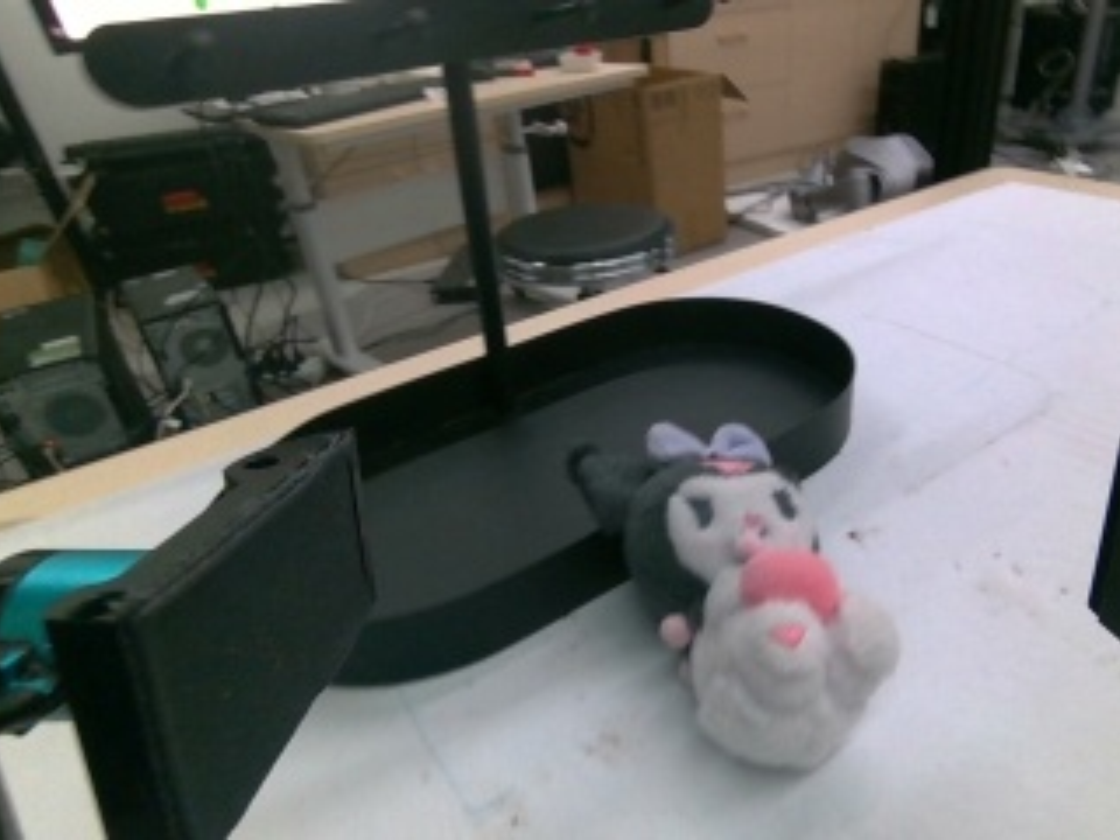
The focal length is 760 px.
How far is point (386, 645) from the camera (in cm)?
24.0
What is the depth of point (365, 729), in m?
0.236
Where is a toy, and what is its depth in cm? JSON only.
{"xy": [750, 589], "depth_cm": 20.5}
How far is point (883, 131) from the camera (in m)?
2.997
